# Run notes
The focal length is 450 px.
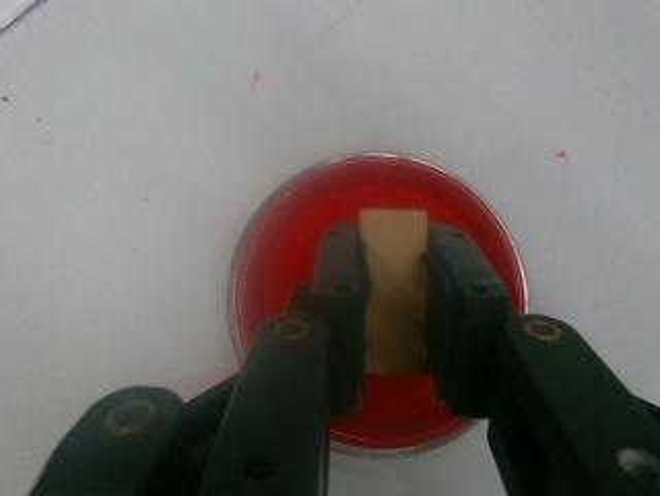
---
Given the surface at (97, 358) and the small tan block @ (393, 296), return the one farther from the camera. the surface at (97, 358)
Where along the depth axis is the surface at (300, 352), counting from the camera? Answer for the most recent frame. around 6.8 centimeters
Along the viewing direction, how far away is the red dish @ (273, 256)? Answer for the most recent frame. around 11.8 centimeters
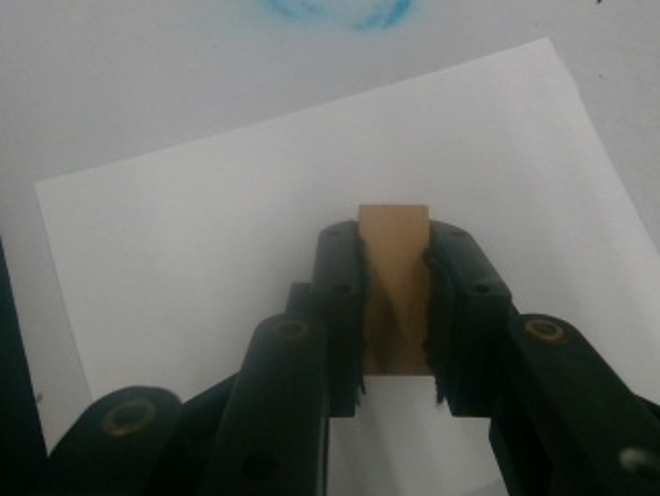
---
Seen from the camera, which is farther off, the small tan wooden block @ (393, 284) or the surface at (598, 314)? the surface at (598, 314)
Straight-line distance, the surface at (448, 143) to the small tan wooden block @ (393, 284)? around 5.2 centimeters
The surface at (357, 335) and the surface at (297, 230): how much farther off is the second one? around 3.8 centimeters
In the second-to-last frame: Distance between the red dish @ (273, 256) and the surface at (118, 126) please around 6.5 centimeters
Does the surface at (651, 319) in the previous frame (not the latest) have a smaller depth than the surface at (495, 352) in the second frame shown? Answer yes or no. no
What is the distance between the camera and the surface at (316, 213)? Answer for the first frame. around 12.2 centimeters
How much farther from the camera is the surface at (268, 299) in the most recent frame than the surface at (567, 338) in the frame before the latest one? 4.5 centimeters
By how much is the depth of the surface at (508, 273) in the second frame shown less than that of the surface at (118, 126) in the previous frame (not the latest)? 2.2 centimeters
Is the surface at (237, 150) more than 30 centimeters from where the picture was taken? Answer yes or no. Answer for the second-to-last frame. no
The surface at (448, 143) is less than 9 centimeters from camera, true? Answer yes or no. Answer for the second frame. no
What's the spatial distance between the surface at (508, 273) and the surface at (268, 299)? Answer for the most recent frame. around 6.2 centimeters
